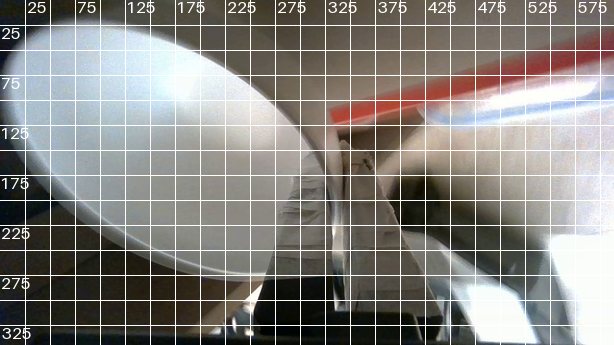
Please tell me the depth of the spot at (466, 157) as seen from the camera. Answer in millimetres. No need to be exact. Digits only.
641
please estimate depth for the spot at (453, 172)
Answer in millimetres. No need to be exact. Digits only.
673
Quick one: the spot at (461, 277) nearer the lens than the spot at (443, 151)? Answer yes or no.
yes
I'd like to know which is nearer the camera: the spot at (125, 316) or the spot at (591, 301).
spot at (125, 316)
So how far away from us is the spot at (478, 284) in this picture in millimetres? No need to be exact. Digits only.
486
